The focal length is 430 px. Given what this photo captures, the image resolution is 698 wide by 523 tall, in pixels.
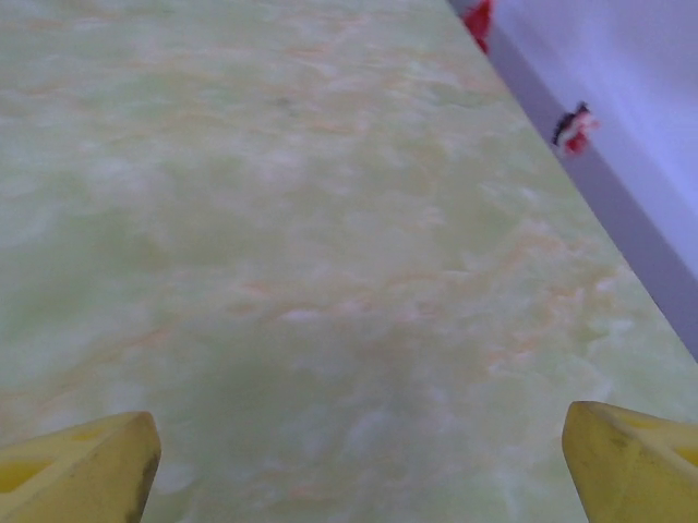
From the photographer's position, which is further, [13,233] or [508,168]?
[508,168]

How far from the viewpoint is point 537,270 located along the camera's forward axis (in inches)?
9.37

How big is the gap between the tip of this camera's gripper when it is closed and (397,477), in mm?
83

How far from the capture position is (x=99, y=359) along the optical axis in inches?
6.18

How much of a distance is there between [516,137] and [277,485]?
0.271 m

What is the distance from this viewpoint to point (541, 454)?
17.9 centimetres

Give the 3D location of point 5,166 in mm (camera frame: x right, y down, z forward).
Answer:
(-157, -44, 191)

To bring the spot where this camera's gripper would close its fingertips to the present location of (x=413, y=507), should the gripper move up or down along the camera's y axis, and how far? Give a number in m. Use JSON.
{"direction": "down", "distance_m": 0.054}

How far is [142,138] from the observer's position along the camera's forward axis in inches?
8.60

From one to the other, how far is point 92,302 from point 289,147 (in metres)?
0.129

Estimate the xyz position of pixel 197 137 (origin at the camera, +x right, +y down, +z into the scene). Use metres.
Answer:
(-0.083, -0.067, 0.229)

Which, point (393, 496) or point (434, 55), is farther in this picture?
point (434, 55)

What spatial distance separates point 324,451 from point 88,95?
0.715 feet

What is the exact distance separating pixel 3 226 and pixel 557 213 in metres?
0.293

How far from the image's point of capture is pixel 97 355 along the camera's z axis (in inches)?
6.20

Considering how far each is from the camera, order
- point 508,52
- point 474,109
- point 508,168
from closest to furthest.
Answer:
1. point 508,168
2. point 474,109
3. point 508,52

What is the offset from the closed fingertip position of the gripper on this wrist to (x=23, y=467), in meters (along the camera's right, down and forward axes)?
(-0.058, -0.001, -0.021)

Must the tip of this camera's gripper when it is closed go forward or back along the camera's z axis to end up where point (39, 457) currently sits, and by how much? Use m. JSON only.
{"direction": "back", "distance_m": 0.021}

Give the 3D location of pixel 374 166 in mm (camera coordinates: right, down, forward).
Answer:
(13, -57, 251)

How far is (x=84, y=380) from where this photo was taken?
152 millimetres

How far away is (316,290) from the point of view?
7.71 inches

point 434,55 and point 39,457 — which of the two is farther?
point 434,55

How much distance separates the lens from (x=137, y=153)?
213 mm

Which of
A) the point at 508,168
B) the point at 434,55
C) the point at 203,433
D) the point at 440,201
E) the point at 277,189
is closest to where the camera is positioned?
the point at 203,433

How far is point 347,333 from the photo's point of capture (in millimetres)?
188

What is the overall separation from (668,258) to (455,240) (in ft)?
0.593

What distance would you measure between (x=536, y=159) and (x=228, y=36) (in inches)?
8.97
